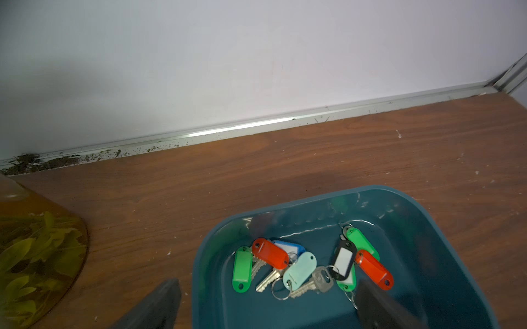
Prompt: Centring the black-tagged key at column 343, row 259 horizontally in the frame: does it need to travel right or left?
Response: left

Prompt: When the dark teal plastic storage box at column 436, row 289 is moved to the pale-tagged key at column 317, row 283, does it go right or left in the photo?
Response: left

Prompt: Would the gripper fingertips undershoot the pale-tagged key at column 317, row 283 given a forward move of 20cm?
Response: no

